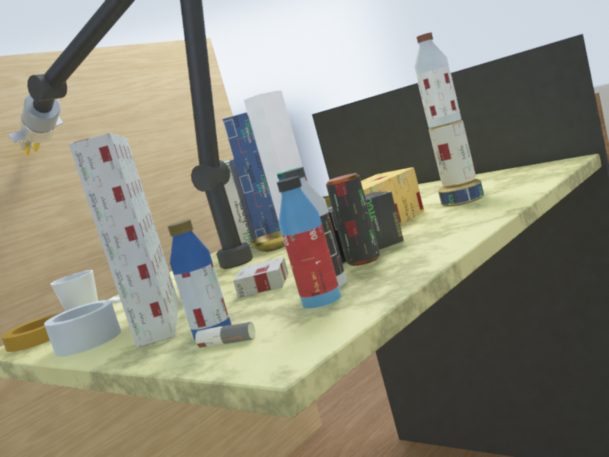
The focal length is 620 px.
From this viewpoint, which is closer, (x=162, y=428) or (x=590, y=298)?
(x=590, y=298)

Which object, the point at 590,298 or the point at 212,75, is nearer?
the point at 590,298

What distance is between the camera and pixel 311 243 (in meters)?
0.772

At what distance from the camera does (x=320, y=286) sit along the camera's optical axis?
0.780m

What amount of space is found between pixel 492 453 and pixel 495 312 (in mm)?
436

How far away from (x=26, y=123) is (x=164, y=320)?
2.415 feet

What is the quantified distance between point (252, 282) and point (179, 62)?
113.3 cm

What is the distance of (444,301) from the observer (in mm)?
1691

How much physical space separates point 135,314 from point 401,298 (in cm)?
35.2

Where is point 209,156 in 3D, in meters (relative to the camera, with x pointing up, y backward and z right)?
(0.136, -1.172, -0.179)

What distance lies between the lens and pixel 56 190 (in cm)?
153.9

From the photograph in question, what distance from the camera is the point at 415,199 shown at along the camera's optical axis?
3.976 feet

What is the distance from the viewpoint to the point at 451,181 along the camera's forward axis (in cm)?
119.8

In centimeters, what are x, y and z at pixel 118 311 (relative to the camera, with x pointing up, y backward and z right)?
(-14.6, -109.7, -32.9)

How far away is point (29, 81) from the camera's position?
124.6 cm

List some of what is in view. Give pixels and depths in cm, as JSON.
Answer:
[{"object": "can", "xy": [452, 154], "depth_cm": 118.4}, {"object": "bottle", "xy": [435, 83], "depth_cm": 116.0}, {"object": "box", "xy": [251, 174], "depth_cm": 132.3}]

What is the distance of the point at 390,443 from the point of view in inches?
76.26
